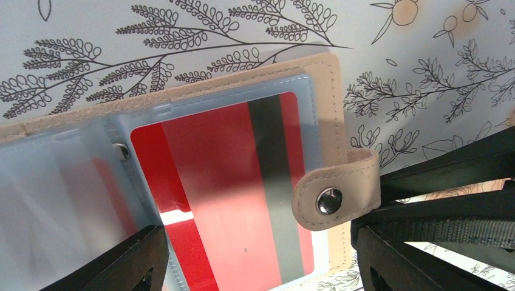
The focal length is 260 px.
Input: Next target the red card at pixel (218, 154): what gripper-frame move gets the fingertips there? Report lengths in mm. Use signs: + is right and up and forward.
Output: [-15, +31, +7]
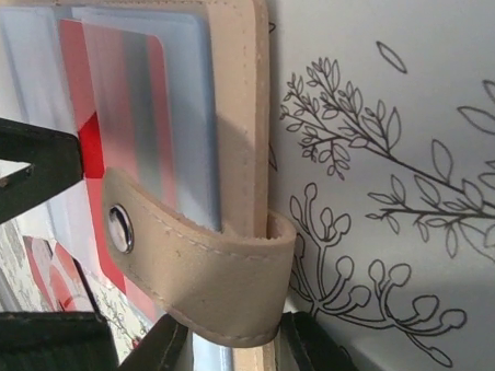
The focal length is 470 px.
Input: Next target the card holder at pixel (229, 4): what gripper-frame move gets the fingertips there? Report lengths in mm. Positive means right and up and forward.
Output: [-3, +63, +14]
